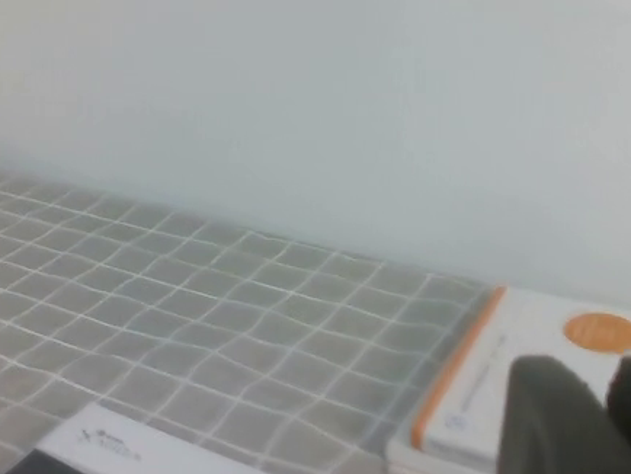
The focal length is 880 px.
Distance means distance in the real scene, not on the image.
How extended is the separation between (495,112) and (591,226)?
0.388ft

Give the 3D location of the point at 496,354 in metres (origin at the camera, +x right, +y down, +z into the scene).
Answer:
(0.126, 0.083, 0.627)

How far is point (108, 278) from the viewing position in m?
0.817

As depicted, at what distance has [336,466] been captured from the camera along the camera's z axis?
22.72 inches

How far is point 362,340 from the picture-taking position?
70.9 centimetres

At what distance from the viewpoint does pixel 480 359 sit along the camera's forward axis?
621mm

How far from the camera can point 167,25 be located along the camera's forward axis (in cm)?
81.2

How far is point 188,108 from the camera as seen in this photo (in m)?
0.857

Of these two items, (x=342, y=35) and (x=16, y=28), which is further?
(x=16, y=28)

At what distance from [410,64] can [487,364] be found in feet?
0.826

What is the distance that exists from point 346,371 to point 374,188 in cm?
19.8

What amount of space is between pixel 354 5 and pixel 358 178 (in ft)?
0.531

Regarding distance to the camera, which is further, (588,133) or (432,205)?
(432,205)

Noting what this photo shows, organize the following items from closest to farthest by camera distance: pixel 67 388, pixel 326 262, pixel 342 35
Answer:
pixel 67 388 → pixel 342 35 → pixel 326 262

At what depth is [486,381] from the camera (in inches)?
23.55

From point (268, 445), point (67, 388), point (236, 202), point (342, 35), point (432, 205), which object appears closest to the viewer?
point (268, 445)

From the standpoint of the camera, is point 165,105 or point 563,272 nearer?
point 563,272

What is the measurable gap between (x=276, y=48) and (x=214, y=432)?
0.341 m

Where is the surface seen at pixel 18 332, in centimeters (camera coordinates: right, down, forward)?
(-25.4, 8.2, 73.5)

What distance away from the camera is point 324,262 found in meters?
0.832

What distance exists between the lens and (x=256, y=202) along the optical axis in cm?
87.9

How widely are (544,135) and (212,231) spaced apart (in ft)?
1.152

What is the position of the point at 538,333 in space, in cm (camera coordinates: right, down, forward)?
(16.0, 7.0, 64.6)
